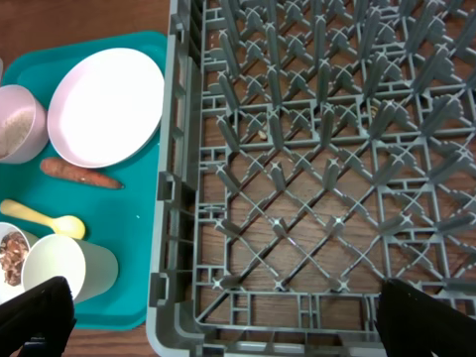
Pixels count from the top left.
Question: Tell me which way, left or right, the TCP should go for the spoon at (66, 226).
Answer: left

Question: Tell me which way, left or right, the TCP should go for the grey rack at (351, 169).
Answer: right

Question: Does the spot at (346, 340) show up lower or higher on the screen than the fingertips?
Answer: lower

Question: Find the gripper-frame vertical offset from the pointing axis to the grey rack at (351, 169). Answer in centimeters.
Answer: down by 7.2 centimeters

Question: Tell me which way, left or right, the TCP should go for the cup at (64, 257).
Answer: left

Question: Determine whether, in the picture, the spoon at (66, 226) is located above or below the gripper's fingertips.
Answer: above

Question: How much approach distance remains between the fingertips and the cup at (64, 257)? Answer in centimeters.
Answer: 19.6 centimeters

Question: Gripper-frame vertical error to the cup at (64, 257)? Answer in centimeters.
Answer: down by 14.4 centimeters

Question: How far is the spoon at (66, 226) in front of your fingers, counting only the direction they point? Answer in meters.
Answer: 0.283 meters

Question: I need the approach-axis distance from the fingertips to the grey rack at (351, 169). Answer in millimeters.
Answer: 264 millimeters

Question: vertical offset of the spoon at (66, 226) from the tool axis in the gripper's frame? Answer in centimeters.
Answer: down by 16.3 centimeters

